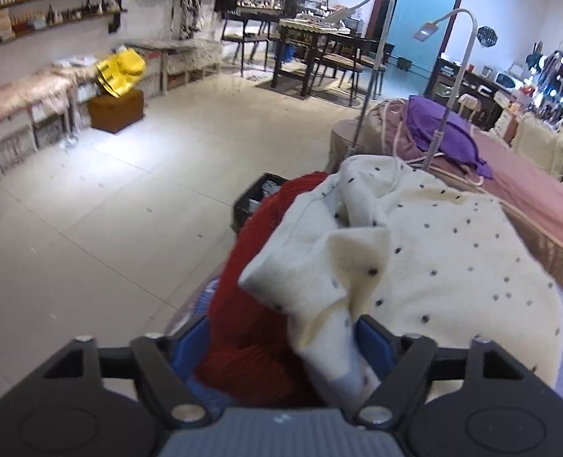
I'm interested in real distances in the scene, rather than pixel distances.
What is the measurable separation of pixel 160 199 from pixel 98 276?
1.705ft

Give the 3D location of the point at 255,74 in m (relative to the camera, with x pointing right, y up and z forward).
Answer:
(-0.288, 1.710, 3.256)

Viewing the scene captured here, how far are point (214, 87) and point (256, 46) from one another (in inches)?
41.39

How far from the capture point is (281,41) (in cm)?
268.5

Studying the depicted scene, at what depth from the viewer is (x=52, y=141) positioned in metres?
1.73

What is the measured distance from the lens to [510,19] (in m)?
2.95

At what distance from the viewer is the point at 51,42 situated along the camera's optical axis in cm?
141.9

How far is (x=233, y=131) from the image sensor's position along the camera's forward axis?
6.917 feet

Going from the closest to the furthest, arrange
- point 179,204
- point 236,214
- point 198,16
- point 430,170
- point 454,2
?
point 430,170 < point 236,214 < point 179,204 < point 198,16 < point 454,2

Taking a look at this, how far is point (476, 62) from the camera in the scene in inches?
142.20

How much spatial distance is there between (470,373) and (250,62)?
401.3 cm

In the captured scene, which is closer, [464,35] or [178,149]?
[178,149]

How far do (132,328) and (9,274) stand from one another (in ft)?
2.14

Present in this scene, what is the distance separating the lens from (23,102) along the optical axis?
4.217 ft

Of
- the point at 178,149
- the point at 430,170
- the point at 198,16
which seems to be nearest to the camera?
the point at 430,170

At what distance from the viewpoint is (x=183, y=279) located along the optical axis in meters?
1.16

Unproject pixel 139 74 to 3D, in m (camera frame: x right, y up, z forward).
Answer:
(-0.956, 1.057, 1.830)

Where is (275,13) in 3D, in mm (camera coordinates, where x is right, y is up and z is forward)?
(-81, 2772, 3434)

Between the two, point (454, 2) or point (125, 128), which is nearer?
point (125, 128)

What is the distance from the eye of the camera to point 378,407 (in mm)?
60

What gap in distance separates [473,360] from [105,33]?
267.5 centimetres

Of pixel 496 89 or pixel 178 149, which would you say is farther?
pixel 496 89

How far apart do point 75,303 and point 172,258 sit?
17.02 inches
